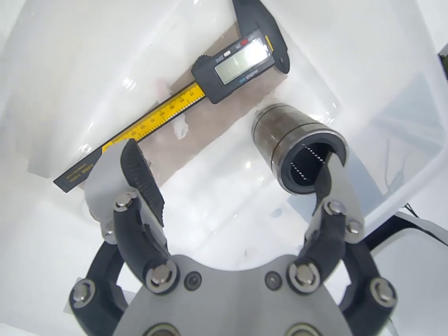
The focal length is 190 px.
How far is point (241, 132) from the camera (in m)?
0.182
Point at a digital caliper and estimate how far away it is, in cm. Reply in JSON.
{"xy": [233, 69], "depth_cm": 14.2}
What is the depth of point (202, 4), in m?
0.136
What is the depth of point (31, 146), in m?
0.157
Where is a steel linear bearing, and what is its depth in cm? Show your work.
Pixel: (292, 142)
Edges: (270, 169), (317, 122)
Size in pixels = sqrt((317 - 270)^2 + (169 - 122)^2) = 66 px
Physical size ≈ 4.4 cm
Distance from the camera = focal length * physical size / size in pixels = 190 * 4.4 / 66 = 12.7 cm
